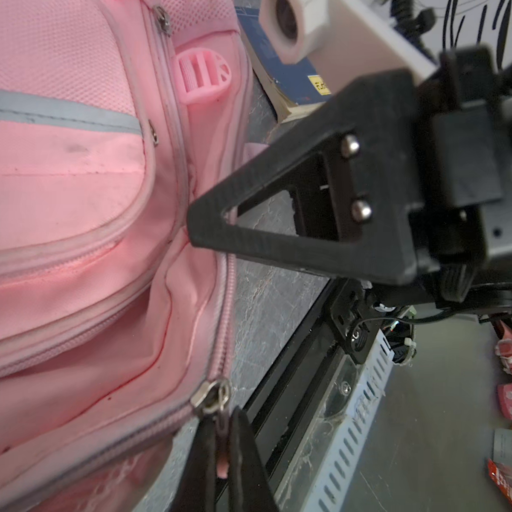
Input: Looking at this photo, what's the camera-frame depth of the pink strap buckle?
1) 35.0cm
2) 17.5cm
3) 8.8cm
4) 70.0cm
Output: 2
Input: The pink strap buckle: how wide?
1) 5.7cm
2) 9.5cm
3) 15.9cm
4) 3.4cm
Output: 4
